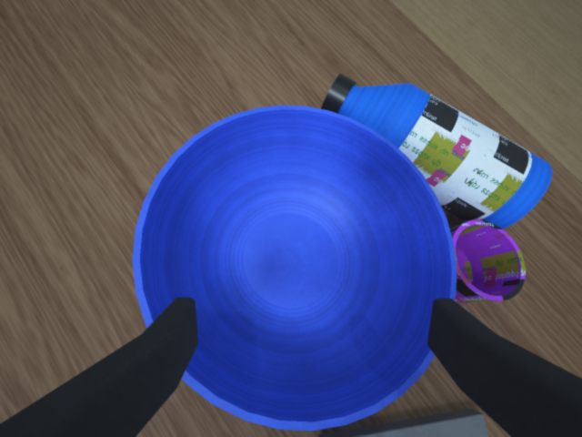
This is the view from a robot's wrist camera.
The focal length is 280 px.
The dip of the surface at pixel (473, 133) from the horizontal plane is 1 deg.
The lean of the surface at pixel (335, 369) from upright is 33 deg.
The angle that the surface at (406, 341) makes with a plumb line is 22 deg.
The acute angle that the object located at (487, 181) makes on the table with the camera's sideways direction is 30 deg.
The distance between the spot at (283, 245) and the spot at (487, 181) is 14.0 cm.
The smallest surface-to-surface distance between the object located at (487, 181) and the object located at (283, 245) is 1.3 cm.
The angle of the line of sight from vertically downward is 21 deg.
